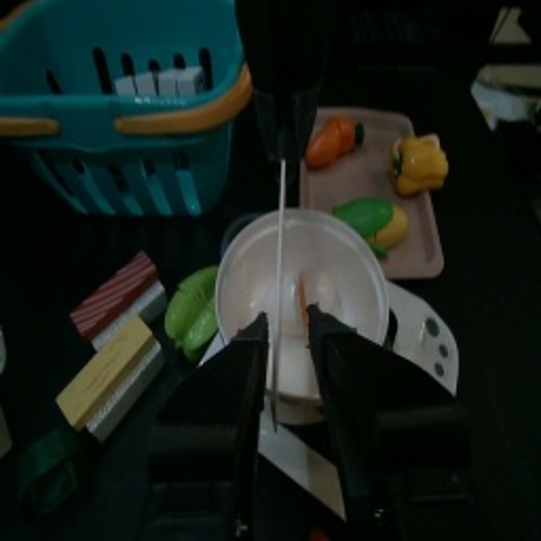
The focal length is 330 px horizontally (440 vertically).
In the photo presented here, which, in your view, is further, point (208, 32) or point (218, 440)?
point (208, 32)

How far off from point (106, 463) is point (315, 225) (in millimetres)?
218

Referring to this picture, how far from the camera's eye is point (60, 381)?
0.960 feet

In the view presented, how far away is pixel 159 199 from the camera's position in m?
0.350

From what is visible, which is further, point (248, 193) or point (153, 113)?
point (248, 193)

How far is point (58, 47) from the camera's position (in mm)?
387

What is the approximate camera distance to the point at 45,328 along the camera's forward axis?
315mm

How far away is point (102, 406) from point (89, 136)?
0.167 metres

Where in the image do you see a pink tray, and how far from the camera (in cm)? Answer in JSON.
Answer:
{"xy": [434, 250], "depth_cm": 34.0}

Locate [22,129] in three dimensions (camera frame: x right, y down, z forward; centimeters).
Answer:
(-20.2, -8.7, 26.5)

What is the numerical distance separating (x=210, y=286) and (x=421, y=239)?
230 millimetres

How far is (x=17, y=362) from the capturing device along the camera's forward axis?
11.80 inches

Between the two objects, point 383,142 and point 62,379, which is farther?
point 383,142

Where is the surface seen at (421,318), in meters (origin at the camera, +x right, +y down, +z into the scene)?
(0.126, 0.028, 0.276)

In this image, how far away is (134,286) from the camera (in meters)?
0.297

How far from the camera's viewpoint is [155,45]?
1.316ft

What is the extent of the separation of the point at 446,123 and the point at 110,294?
0.450m

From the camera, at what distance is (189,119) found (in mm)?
256
